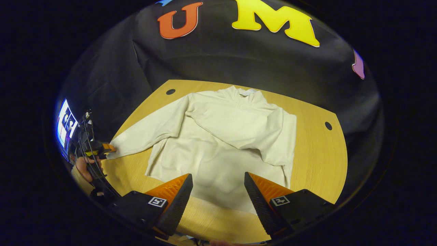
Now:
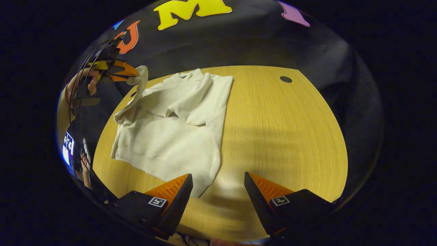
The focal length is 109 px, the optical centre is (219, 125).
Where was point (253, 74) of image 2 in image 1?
[307, 114]
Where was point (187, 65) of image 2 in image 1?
[246, 80]
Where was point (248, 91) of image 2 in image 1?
[306, 135]
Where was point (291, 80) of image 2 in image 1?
[331, 128]
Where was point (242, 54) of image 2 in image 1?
[302, 90]
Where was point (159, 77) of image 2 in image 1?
[208, 81]
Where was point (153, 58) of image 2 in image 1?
[207, 57]
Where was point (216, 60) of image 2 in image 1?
[278, 87]
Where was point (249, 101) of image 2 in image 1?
[307, 146]
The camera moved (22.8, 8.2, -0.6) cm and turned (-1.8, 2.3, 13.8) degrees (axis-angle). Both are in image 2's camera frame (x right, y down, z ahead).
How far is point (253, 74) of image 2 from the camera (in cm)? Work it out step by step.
Same point in image 1: (307, 114)
Lens distortion: too large to triangulate
Estimated depth ~ 40.9 cm
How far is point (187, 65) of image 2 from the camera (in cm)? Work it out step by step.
Same point in image 1: (246, 80)
Lens distortion: too large to triangulate
Estimated depth ~ 50.2 cm
